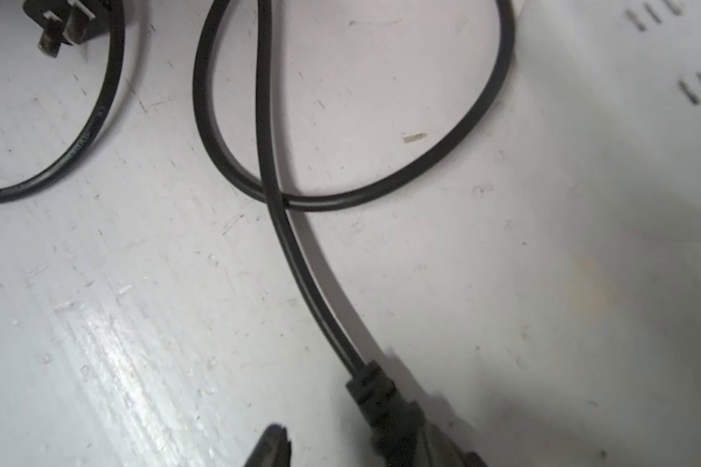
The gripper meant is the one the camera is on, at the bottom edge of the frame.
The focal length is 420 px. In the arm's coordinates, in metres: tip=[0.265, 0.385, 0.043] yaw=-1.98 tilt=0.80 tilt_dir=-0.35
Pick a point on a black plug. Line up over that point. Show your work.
Black plug: pixel (382, 411)
Where the gripper would land: (360, 427)
Offset right in the picture ~ 0.007 m
Offset up in the picture ~ 0.005 m
Picture right, in the arm's axes = (cos(yaw), sin(yaw)) = (cos(-1.98), sin(-1.98)) = (-0.398, -0.917)
Picture up, in the arm's axes = (-sin(yaw), cos(yaw)) = (0.917, -0.398)
Move = offset right * picture right + offset up * picture up = 0.007 * (-0.398, -0.917) + 0.005 * (0.917, -0.398) = (0.002, -0.008) m
Target = tip + move = (0.265, 0.385) + (0.002, -0.008) = (0.267, 0.377) m
Distance to move = sqrt(0.002**2 + (-0.008)**2) = 0.008 m
Lined up already (within 0.02 m)? 0.008 < 0.02, so yes
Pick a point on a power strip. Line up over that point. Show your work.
Power strip: pixel (693, 152)
Where the gripper would land: (360, 427)
Offset right in the picture ~ 0.090 m
Offset up in the picture ~ 0.067 m
Picture right, in the arm's axes = (cos(yaw), sin(yaw)) = (cos(-1.98), sin(-1.98)) = (-0.398, -0.917)
Picture up, in the arm's axes = (-sin(yaw), cos(yaw)) = (0.917, -0.398)
Move = offset right * picture right + offset up * picture up = 0.090 * (-0.398, -0.917) + 0.067 * (0.917, -0.398) = (0.026, -0.109) m
Target = tip + move = (0.265, 0.385) + (0.026, -0.109) = (0.291, 0.276) m
Distance to move = sqrt(0.026**2 + (-0.109)**2) = 0.112 m
Lined up already (within 0.02 m)? 0.112 >= 0.02, so no
